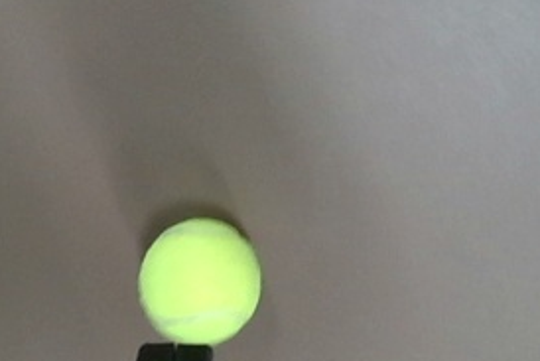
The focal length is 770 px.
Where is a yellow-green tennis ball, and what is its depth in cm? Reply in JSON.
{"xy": [200, 273], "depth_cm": 37.0}
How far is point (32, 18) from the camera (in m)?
0.408
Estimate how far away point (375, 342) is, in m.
0.416
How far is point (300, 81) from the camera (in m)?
0.394
